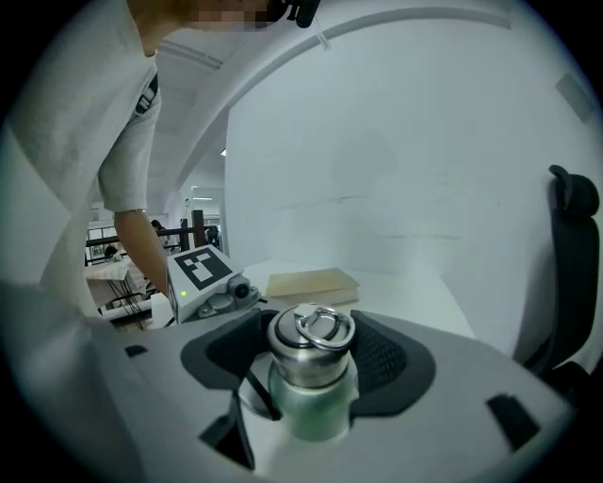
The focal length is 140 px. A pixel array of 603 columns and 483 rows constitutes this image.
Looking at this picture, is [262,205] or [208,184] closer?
[262,205]

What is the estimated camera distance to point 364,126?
46.2 cm

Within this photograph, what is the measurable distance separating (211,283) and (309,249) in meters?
0.567

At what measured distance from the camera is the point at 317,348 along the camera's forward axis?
67 millimetres

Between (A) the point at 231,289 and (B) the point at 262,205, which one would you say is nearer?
(A) the point at 231,289

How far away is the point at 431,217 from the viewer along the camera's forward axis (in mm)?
382

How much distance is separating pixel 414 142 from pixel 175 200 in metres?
5.717

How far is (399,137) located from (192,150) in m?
3.804

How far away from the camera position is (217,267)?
154mm

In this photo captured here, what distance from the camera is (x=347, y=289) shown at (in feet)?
1.089

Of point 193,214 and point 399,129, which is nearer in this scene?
point 399,129

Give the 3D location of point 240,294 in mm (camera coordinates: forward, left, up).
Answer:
(151, 73, -63)

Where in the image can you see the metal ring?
[324,326]

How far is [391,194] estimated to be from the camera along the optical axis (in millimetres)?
452

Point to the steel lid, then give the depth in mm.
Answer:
(308,367), 65 mm

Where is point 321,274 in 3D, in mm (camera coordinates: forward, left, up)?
(432, -56, -104)

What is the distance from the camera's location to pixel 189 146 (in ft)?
7.893

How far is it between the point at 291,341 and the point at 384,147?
24.66 inches

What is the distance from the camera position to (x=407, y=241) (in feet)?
1.435
